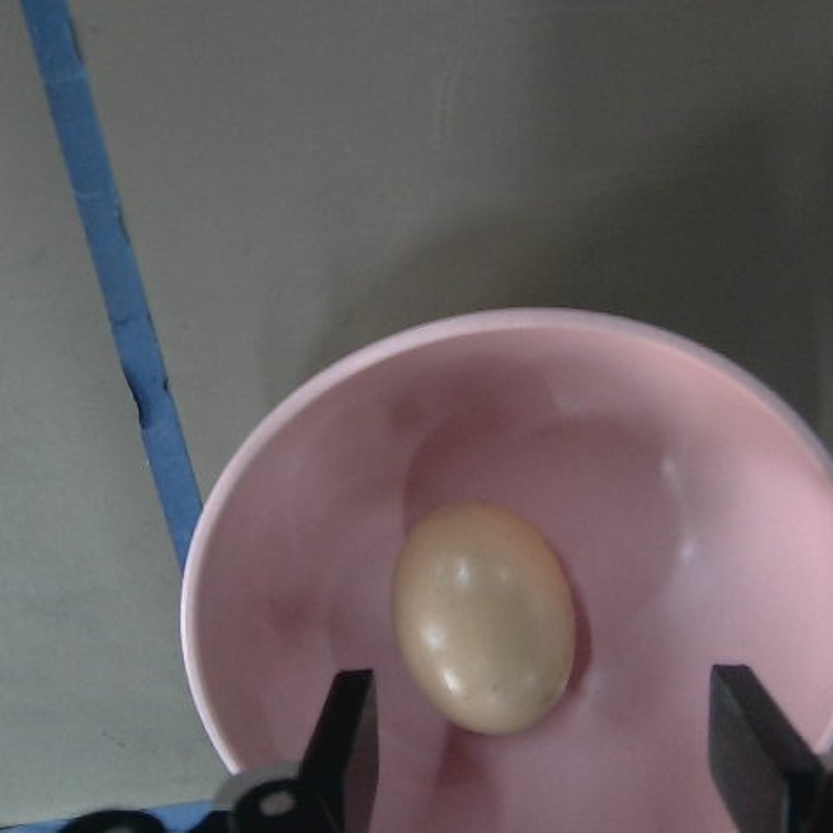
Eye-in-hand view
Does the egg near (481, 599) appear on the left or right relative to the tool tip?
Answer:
left
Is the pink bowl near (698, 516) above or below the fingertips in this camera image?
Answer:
above
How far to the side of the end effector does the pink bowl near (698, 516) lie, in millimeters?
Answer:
40 millimeters right
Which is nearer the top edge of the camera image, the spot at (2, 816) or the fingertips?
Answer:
the fingertips
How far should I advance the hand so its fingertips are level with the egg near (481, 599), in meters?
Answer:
0.02 meters
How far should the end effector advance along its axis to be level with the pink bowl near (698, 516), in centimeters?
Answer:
3 centimeters
